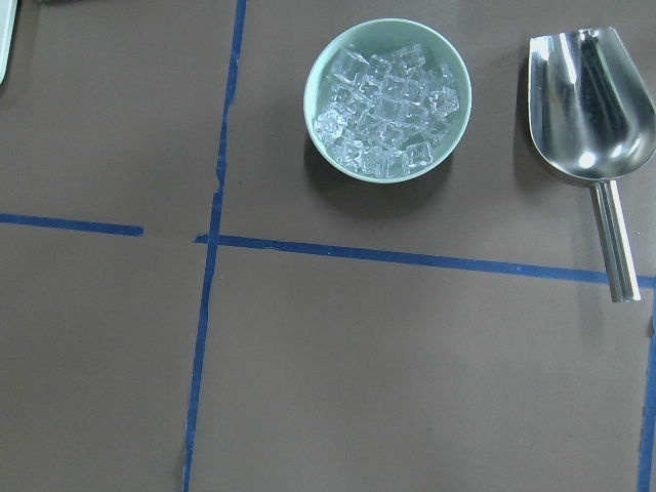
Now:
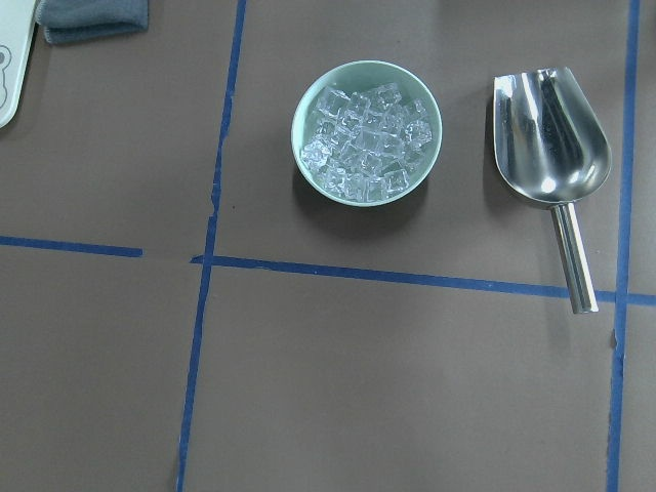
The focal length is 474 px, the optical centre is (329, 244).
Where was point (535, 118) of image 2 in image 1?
[574, 84]
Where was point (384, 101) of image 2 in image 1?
[407, 66]
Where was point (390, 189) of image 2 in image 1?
[412, 163]
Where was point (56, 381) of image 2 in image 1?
[56, 366]
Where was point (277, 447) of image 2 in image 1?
[288, 437]
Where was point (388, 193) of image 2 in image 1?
[410, 168]
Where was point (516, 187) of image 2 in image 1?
[552, 161]
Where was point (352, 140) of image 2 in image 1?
[370, 109]
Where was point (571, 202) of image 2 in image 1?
[613, 179]
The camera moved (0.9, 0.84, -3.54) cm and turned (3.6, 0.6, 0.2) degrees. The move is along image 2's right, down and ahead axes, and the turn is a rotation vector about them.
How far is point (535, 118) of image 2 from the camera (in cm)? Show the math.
Match in image 1: (574, 84)
Lens distortion: small
Corrected for the turn = (574, 84) rotated by (-3.6, -0.6, -0.2) degrees = (563, 116)
Shift in x = 563 - 535 = 28 px
Pixels from centre = 563 - 329 = 234 px
Depth = (focal length × move right - pixels from centre × move ahead) / shift = (474 × 0.9 - 234 × (-3.54)) / 28 = (426.6 - (-828.36)) / 28 = 1254.96 / 28 = 44.8 cm
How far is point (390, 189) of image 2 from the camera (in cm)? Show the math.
Match in image 1: (412, 163)
Lens distortion: small
Corrected for the turn = (412, 163) rotated by (-3.6, -0.6, -0.2) degrees = (406, 193)
Shift in x = 406 - 390 = 16 px
Pixels from centre = 406 - 329 = 77 px
Depth = (focal length × move right - pixels from centre × move ahead) / shift = (474 × 0.9 - 77 × (-3.54)) / 16 = (426.6 - (-272.58)) / 16 = 699.18 / 16 = 43.7 cm
